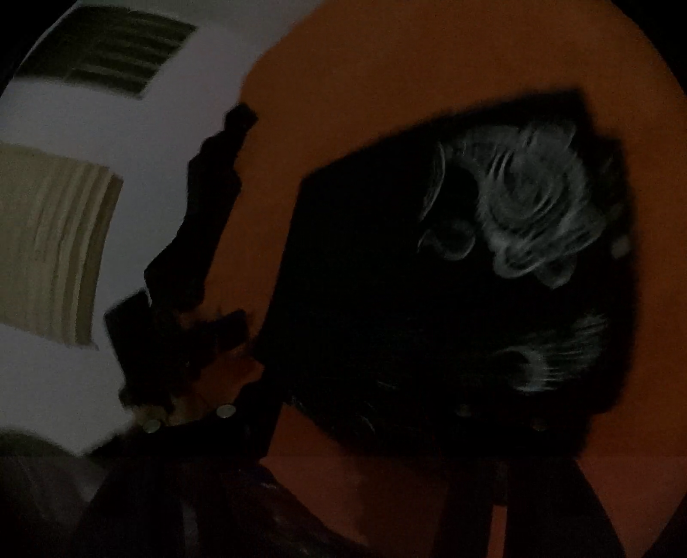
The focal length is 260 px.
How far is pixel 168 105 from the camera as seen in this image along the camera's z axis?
2.215ft

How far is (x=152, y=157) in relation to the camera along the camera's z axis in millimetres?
708

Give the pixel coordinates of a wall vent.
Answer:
[116, 47]

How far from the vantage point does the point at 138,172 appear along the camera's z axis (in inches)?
27.21

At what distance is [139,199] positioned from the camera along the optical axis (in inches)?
28.38

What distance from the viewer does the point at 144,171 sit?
70.5 cm
